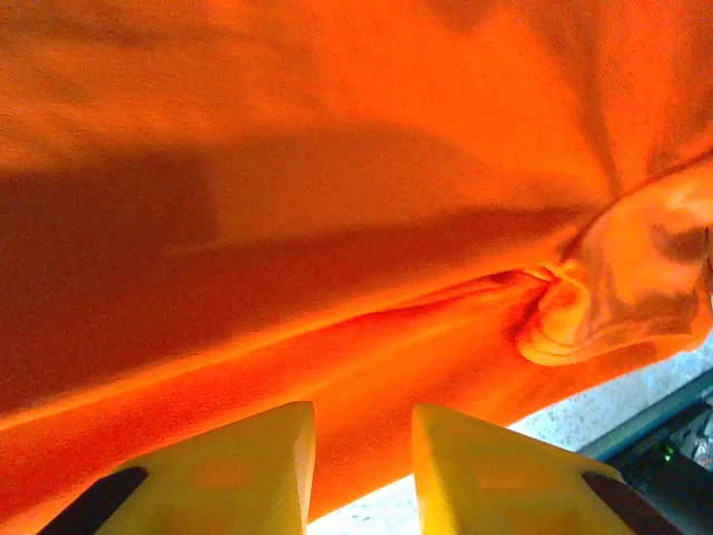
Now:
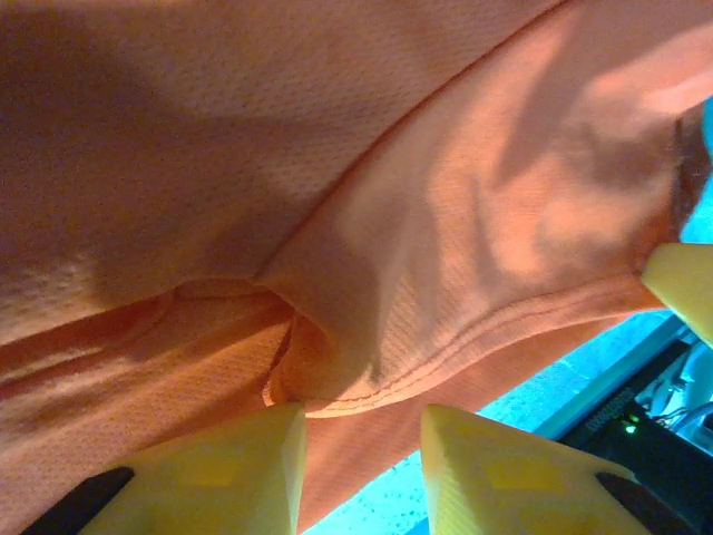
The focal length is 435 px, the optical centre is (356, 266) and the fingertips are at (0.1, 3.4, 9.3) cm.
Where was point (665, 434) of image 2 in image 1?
[698, 469]
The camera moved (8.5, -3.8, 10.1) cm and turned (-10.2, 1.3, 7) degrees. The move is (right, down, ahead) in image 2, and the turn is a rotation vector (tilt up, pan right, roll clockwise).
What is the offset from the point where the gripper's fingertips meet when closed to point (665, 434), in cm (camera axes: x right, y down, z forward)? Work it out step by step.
In image 1: (698, 469)
Lens distortion: small
Corrected for the turn = (698, 469) rotated by (10.2, -1.3, -7) degrees = (680, 340)
Disparity in y = 340 − 434 = -94 px
Pixels from centre = 340 − 266 = 74 px
Depth = (focal length × move down − pixels from centre × move ahead) / disparity = (435 × (-3.8) − 74 × 10.1) / (-94) = (-1653 − 747.4) / (-94) = -2400.4 / (-94) = 25.5 cm
Right of the camera ≈ 18.4 cm
Down from the camera ≈ 9.9 cm
From the fingertips = (right, down, depth) − fingertips = (18.4, 9.9, 25.5) − (0.1, 3.4, 9.3) = (18.3, 6.5, 16.2) cm
Would closing now pinch that exact spot? no
